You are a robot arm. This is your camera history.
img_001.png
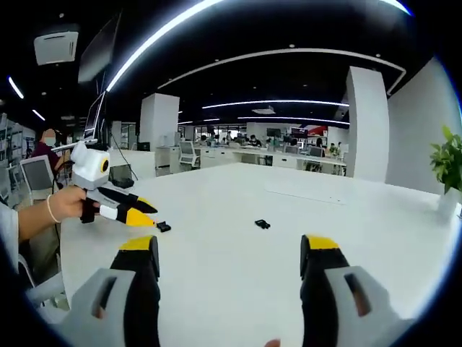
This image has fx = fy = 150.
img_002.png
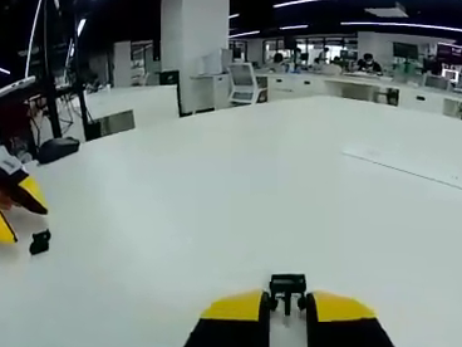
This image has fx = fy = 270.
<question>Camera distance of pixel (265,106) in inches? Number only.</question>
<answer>29.0</answer>
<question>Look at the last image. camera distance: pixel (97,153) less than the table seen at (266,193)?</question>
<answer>No.</answer>
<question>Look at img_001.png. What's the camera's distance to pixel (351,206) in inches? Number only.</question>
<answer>13.8</answer>
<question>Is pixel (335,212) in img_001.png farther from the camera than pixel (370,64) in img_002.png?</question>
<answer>No.</answer>
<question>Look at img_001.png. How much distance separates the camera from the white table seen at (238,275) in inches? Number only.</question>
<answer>6.4</answer>
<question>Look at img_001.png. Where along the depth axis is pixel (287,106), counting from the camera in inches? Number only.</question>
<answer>176.9</answer>
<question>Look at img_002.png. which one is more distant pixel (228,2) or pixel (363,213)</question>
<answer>pixel (228,2)</answer>
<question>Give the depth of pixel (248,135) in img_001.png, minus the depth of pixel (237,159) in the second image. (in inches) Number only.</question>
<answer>175.9</answer>
